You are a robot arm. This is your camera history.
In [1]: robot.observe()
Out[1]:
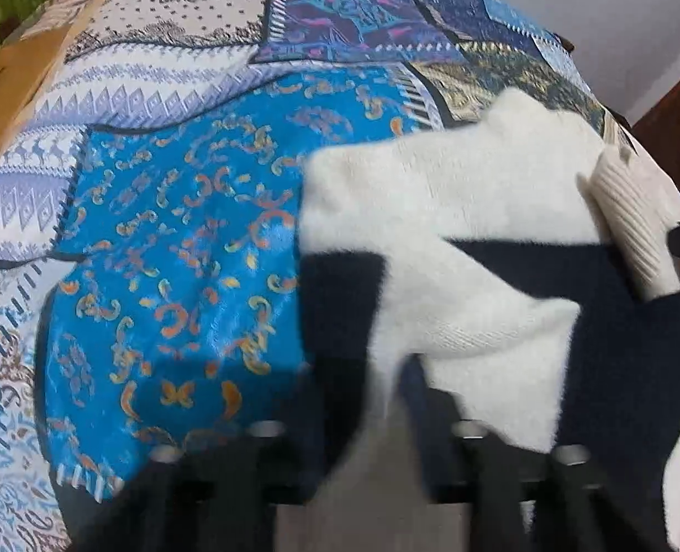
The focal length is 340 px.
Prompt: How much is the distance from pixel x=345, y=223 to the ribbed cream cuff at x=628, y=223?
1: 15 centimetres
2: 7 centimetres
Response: 1

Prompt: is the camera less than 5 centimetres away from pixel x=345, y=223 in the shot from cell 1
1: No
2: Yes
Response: 1

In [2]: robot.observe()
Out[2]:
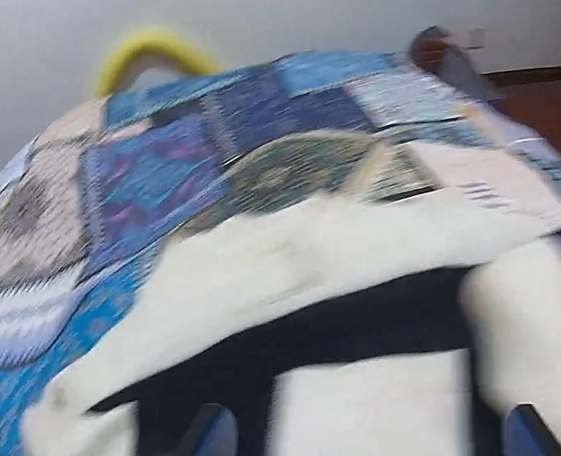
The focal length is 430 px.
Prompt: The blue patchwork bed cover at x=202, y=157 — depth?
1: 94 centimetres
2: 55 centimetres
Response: 2

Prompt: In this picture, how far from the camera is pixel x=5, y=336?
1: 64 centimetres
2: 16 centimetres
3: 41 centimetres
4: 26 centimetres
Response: 3

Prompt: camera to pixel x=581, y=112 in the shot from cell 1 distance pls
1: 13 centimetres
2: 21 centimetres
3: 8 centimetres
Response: 2

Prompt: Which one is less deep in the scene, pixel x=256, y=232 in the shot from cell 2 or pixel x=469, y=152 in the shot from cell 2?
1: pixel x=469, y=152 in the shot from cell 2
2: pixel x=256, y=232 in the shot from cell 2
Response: 2

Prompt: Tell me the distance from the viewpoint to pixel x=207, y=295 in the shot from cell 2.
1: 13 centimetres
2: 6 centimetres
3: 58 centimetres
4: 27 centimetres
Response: 4

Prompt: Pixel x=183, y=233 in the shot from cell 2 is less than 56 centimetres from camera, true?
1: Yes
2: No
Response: 1

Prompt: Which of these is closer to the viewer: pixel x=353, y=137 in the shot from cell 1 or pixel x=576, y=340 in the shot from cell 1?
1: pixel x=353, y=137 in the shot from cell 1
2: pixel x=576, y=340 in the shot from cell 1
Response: 2

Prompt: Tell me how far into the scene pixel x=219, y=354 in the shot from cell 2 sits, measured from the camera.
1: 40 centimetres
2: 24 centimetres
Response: 2

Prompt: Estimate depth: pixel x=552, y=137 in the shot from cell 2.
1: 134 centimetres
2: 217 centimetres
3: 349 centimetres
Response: 1

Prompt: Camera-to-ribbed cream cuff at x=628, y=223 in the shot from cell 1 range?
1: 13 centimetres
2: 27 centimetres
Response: 1

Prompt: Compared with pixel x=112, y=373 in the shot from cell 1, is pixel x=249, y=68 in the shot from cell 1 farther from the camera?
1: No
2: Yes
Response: 2

